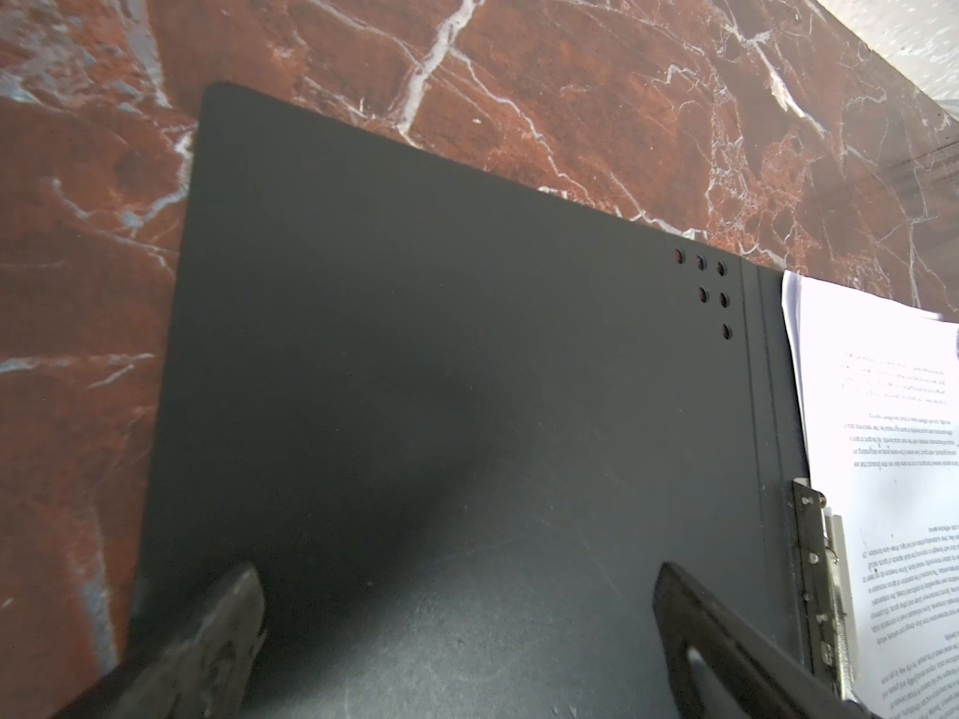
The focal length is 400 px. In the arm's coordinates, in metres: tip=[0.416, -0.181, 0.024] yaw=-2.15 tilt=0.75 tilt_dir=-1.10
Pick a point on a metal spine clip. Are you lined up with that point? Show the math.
Metal spine clip: pixel (821, 547)
Going straight down, the gripper lands at: (416, 562)
Error right in the picture ≈ 0.206 m
Error up in the picture ≈ -0.019 m, ignoring height (the point only appears above the landing spot because of the viewpoint)
Picture right, in the arm's axes = (cos(yaw), sin(yaw)) = (cos(-2.15), sin(-2.15)) = (-0.547, -0.837)
Picture up, in the arm's axes = (-sin(yaw), cos(yaw)) = (0.837, -0.547)
Move = error right × picture right + error up × picture up = 0.206 × (-0.547, -0.837) + (-0.019) × (0.837, -0.547) = (-0.129, -0.162) m
Goal = tip + move = (0.416, -0.181) + (-0.129, -0.162) = (0.287, -0.343) m
Length of the move = √((-0.129)² + (-0.162)²) = 0.207 m
Lined up (within 0.02 m)? 0.207 ≥ 0.02, so no
